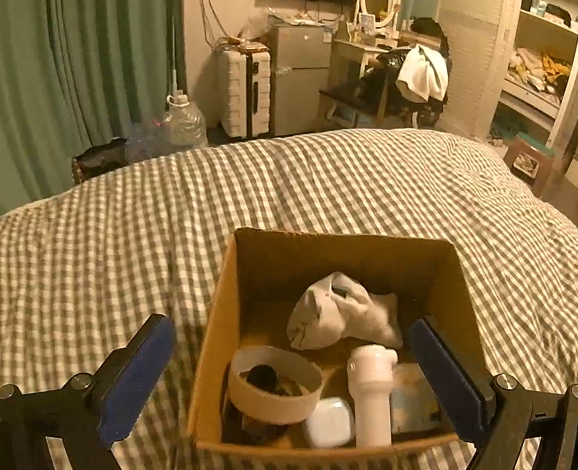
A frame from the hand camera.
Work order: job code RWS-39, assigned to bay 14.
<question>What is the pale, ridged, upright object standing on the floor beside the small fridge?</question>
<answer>A suitcase</answer>
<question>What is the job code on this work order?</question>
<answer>The job code is RWS-39.</answer>
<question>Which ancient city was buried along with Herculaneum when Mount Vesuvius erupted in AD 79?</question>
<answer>Pompeii was buried along with Herculaneum.</answer>
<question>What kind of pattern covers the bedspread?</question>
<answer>Small checks</answer>
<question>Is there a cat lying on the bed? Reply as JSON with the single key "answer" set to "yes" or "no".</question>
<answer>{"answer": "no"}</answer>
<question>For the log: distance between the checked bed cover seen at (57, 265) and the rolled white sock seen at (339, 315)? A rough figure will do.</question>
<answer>0.38 m</answer>
